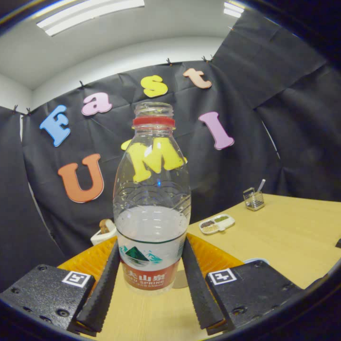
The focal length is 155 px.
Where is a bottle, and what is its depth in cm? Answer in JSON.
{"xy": [151, 203], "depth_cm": 10.2}
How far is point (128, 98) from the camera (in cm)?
101.2
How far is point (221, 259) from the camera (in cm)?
8.9
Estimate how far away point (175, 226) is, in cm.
10.6
